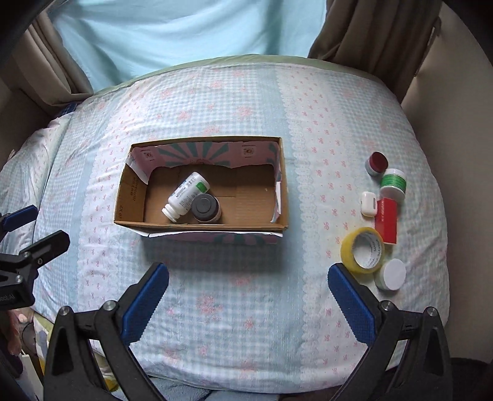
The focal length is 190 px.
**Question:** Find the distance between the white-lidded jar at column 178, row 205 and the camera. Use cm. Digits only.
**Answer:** 35.2

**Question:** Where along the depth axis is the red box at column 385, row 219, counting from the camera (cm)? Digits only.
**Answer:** 33.3

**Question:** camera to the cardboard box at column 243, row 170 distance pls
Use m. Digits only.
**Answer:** 0.410

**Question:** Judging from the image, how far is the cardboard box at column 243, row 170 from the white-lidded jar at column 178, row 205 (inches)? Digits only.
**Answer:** 6.3

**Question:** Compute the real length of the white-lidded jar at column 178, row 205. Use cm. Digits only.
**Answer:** 10.8

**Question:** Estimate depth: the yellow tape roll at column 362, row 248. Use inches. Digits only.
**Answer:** 14.1

